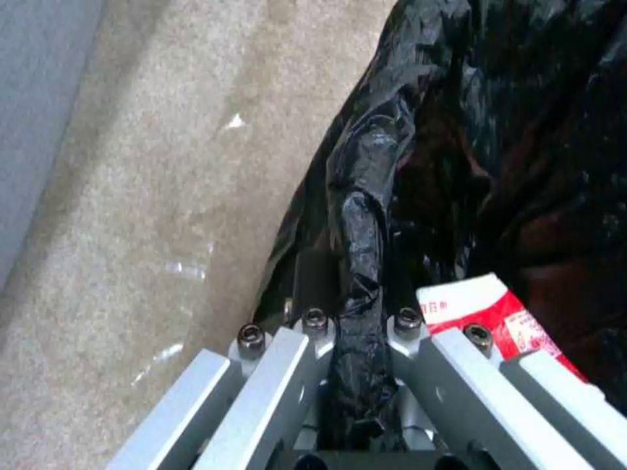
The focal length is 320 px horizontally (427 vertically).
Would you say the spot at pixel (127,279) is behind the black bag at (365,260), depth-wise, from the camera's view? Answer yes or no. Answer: Yes
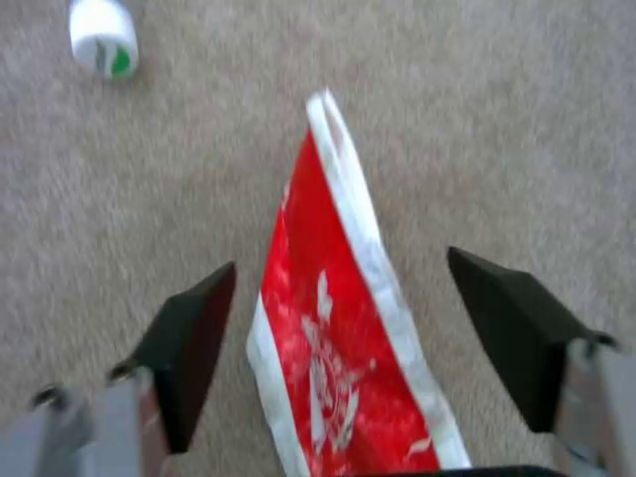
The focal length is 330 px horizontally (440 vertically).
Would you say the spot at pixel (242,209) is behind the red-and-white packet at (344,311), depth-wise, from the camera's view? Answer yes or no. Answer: Yes
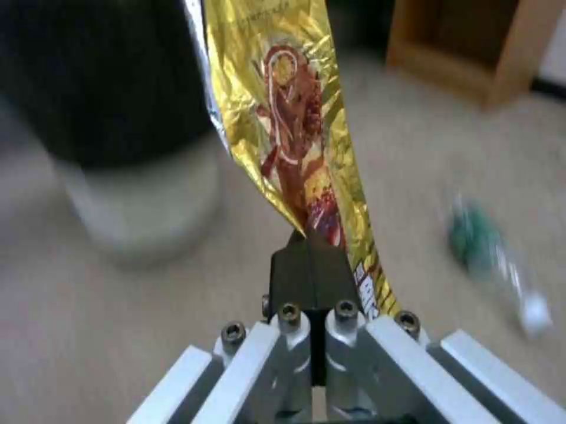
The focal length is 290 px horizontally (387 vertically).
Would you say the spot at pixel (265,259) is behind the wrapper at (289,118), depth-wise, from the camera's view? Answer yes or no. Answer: Yes
